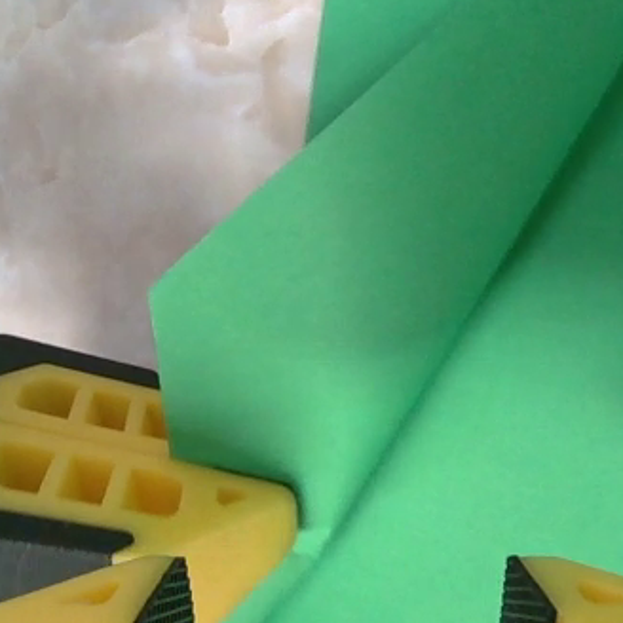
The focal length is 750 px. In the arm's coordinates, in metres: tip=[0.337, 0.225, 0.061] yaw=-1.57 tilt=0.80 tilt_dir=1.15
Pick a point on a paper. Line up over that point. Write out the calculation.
Paper: at (582, 416)
Going straight down, the gripper lands at: (541, 481)
Gap right in the picture: about 0.007 m
Gap up in the picture: about 0.014 m
Picture right, in the arm's axes = (cos(yaw), sin(yaw)) = (cos(-1.57), sin(-1.57)) = (0.001, -1.000)
Picture up, in the arm's axes = (-sin(yaw), cos(yaw)) = (1.000, 0.001)
Move = gap right * picture right + gap up * picture up = 0.007 * (0.001, -1.000) + 0.014 * (1.000, 0.001) = (0.014, -0.007) m
Goal = tip + move = (0.337, 0.225) + (0.014, -0.007) = (0.351, 0.218) m
Length of the move = sqrt(0.014^2 + (-0.007)^2) = 0.016 m
Lined up before moving (within 0.02 m)? 0.016 < 0.02, so yes
